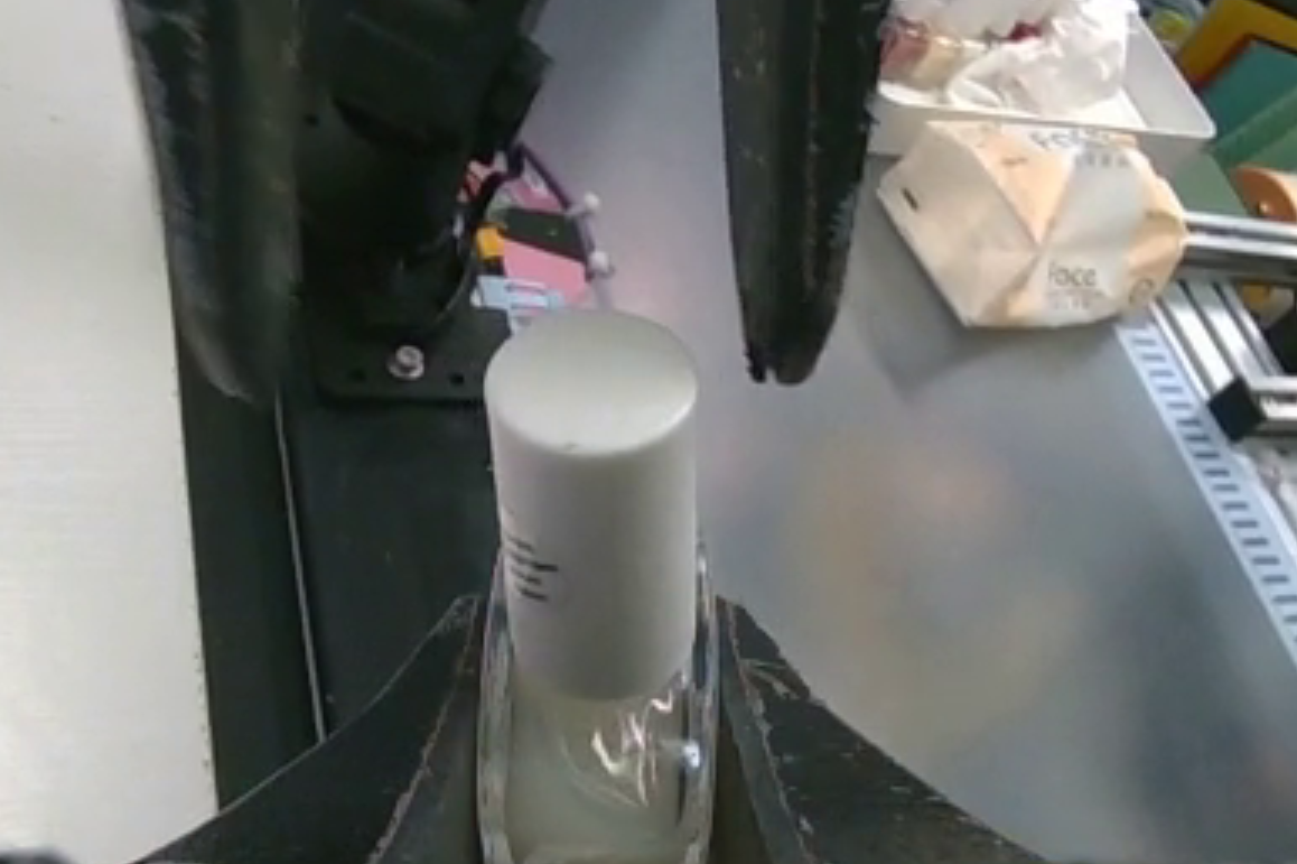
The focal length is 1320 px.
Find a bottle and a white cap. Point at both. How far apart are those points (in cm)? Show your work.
Bottle: pixel (599, 623), depth ~ 10.4 cm
White cap: pixel (593, 391), depth ~ 9.3 cm
Difference across the image ~ 1.8 cm
Depth difference = 10.4 - 9.3 = 1.1 cm
Straight-line distance = sqrt(difference across the image**2 + depth difference**2) = sqrt(1.8**2 + 1.1**2) = 2.1 cm
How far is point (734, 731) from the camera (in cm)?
10.8
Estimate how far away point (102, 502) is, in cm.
44.4
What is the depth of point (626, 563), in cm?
9.9
